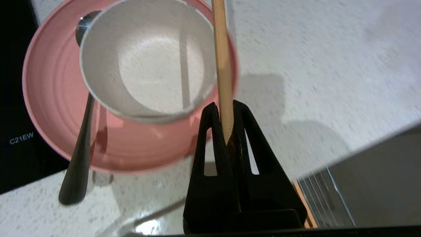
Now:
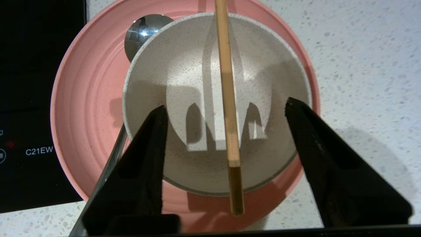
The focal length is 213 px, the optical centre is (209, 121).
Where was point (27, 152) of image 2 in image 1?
[11, 142]
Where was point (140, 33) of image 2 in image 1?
[87, 25]
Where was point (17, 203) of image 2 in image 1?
[12, 183]
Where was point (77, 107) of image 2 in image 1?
[47, 95]
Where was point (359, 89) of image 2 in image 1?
[269, 39]
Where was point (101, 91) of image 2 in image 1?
[65, 80]
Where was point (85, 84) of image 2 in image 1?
[49, 76]
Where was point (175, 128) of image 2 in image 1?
[133, 95]
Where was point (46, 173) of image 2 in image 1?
[32, 154]
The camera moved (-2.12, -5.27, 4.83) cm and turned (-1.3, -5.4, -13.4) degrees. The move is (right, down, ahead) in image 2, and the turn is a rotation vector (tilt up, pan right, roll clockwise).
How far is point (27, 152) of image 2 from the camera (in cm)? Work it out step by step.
Same point in image 1: (11, 142)
Lens distortion: small
With the camera's turn undone = (11, 142) rotated by (1.3, 5.4, 13.4) degrees = (46, 95)
Disparity in y = 95 - 152 = -57 px
Pixels from centre = 95 - 121 = -26 px
Depth = (focal length * move down - pixels from centre * move ahead) / disparity = (213 * (-5.27) - (-26) * 4.83) / (-57) = (-1122.51 - (-125.58)) / (-57) = -996.93 / (-57) = 17.5 cm
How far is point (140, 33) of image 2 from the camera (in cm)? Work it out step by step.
Same point in image 1: (87, 25)
Lens distortion: small
With the camera's turn undone = (87, 25) rotated by (1.3, 5.4, 13.4) degrees = (136, 1)
Disparity in y = 1 - 33 = -32 px
Pixels from centre = 1 - 121 = -120 px
Depth = (focal length * move down - pixels from centre * move ahead) / disparity = (213 * (-5.27) - (-120) * 4.83) / (-32) = (-1122.51 - (-579.6)) / (-32) = -542.91 / (-32) = 17.0 cm
